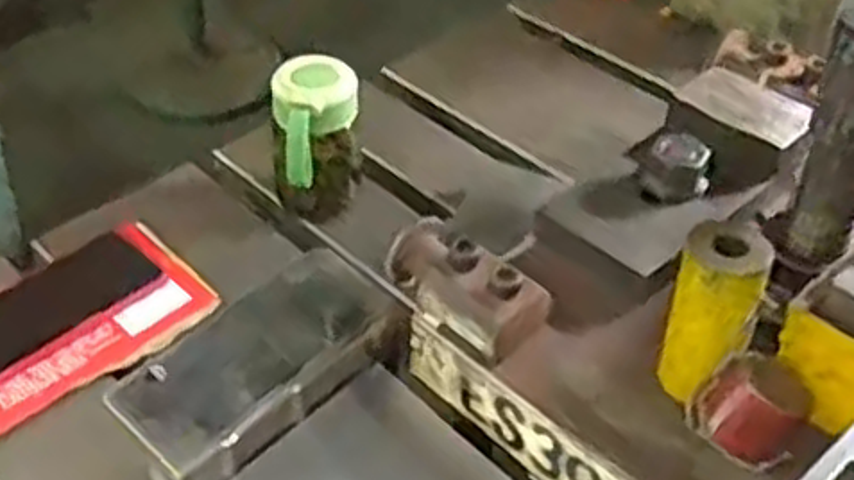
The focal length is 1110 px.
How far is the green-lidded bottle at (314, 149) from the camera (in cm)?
87.2
